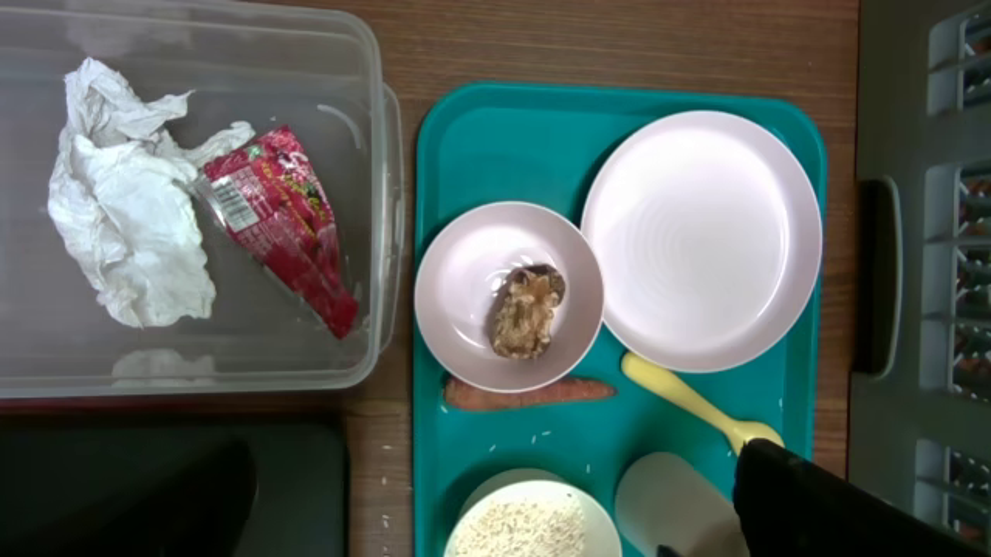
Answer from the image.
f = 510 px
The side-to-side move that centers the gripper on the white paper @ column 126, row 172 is 21 cm left.
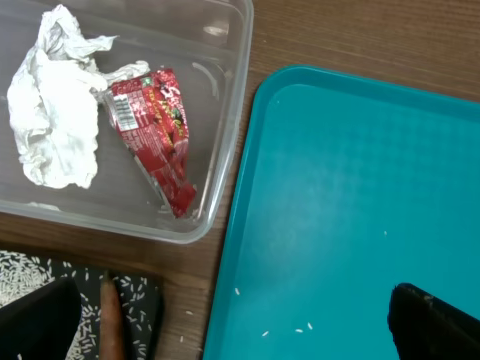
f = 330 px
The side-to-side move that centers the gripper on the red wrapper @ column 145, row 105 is 8 cm left.
